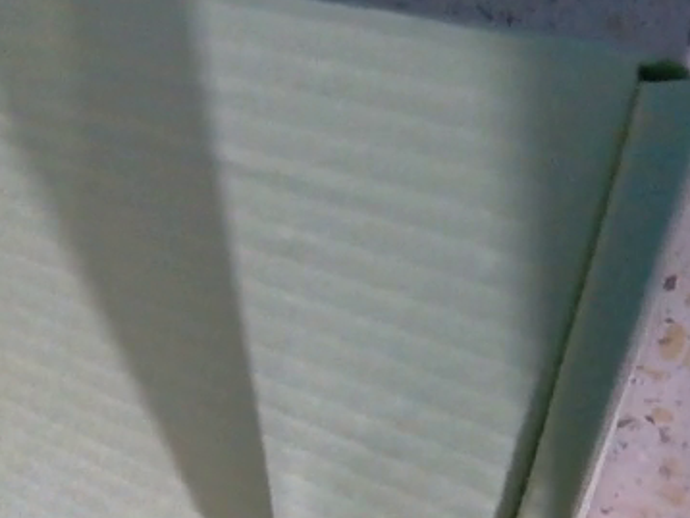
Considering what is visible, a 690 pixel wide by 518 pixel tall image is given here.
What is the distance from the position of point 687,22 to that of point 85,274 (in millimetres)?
88

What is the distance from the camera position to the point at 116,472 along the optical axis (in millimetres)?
100

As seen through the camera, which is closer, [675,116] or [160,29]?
[675,116]

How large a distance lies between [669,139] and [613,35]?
4.5 centimetres

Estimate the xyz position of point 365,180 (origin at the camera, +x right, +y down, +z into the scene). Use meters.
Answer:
(0.002, -0.008, 0.081)

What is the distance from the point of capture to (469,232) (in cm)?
7.7

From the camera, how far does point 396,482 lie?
8.1 centimetres

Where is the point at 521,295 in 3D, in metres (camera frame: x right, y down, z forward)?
(0.018, 0.004, 0.075)

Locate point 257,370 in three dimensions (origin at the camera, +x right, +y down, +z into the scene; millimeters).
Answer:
(-10, 13, 89)

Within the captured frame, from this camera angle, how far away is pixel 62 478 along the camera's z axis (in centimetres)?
10.5

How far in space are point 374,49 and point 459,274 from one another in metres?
0.03

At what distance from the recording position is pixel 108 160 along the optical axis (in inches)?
3.79

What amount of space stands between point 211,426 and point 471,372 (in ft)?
0.11

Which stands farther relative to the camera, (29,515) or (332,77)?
(29,515)

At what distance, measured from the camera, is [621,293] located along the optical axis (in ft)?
0.23

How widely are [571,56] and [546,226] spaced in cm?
1.6

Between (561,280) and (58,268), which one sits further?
(58,268)

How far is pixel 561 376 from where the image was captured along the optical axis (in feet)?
0.24

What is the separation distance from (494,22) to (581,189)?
5.2cm

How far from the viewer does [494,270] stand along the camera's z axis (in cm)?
7.6

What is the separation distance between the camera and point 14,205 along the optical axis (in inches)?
4.10
